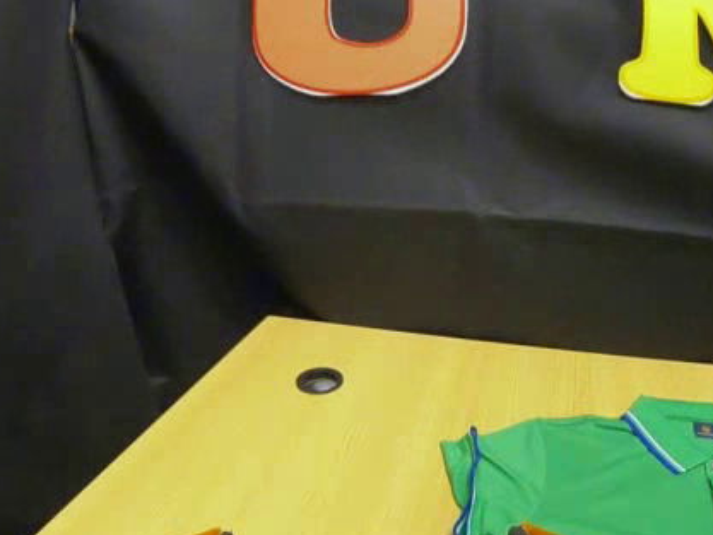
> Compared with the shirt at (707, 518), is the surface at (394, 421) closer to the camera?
no
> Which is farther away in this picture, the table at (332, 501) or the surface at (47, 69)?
The surface at (47, 69) is more distant.
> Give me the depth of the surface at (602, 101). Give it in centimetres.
53.8 cm from the camera.
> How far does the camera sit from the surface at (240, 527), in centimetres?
38.0 cm or so.
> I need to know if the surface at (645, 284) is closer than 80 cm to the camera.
yes
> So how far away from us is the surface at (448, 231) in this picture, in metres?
I'd say 0.642 m.
